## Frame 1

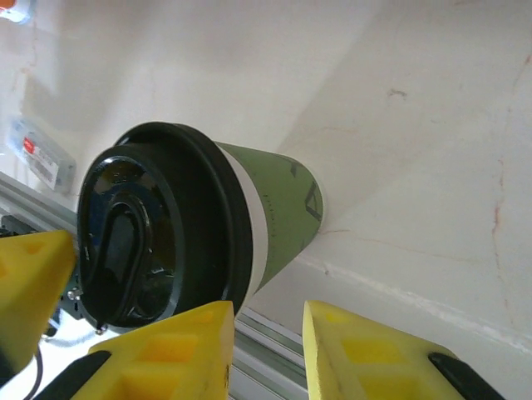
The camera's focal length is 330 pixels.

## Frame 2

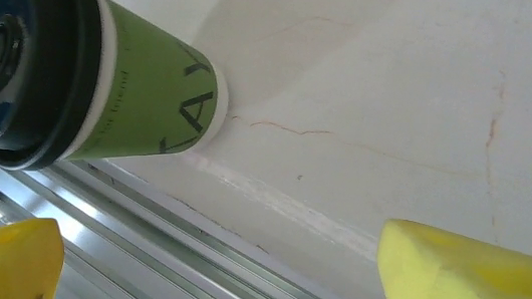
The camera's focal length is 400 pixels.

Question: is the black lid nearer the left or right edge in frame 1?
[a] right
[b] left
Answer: b

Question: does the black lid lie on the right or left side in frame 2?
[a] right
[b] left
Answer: b

